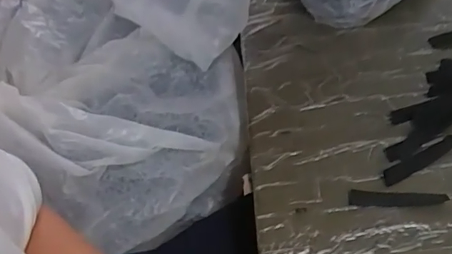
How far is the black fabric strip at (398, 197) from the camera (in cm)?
43.3
